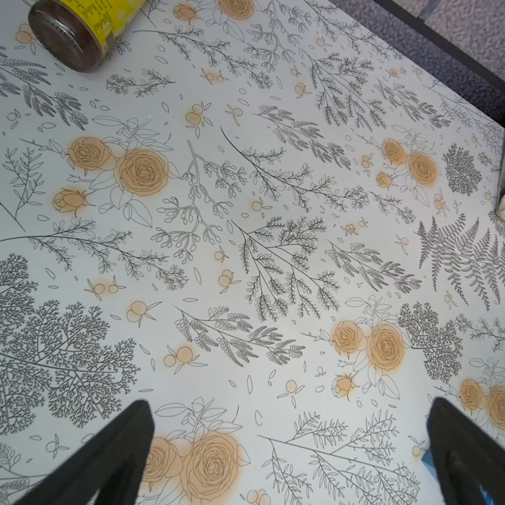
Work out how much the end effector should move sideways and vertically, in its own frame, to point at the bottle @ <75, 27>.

Left: 149 mm, then up: 130 mm

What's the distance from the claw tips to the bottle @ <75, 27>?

About 271 mm

